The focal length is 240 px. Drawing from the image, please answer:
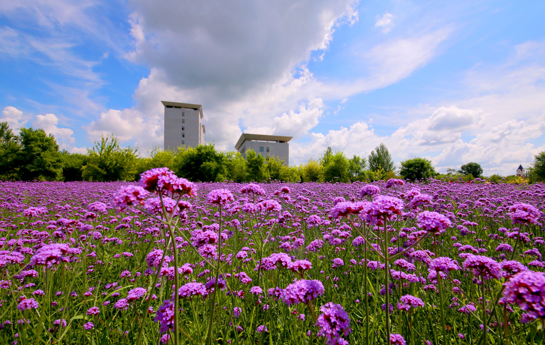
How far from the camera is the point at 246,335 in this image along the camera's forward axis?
2.48 meters

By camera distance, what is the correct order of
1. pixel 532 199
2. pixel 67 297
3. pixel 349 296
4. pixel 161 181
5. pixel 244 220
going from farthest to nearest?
pixel 532 199
pixel 244 220
pixel 349 296
pixel 67 297
pixel 161 181

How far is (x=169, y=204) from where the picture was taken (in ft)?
6.36

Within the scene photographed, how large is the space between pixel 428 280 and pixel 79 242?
15.3 feet

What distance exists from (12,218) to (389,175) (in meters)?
37.2

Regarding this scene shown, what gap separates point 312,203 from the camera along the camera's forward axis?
8.02 m

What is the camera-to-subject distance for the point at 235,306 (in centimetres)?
283

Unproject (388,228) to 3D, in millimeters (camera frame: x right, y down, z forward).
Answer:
(2238, 1097, 4577)

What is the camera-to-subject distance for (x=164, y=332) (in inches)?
68.6

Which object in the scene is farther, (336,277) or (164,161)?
(164,161)

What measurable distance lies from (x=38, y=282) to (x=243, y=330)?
11.9 ft

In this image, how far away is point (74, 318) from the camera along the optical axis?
82.6 inches

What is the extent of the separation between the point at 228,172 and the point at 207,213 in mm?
28133

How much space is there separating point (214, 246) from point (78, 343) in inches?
69.7

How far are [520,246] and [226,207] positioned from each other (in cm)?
708

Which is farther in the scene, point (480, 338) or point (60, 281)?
point (60, 281)

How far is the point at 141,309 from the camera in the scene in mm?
2938

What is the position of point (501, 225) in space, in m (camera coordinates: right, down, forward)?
(6.13, 1.45, 6.23)

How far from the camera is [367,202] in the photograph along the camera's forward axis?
6.25ft

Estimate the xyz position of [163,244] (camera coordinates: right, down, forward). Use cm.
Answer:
(-151, 102, 345)

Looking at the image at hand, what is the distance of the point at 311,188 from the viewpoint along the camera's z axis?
12.6 meters

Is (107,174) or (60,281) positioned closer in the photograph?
(60,281)

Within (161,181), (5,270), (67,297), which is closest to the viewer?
(161,181)
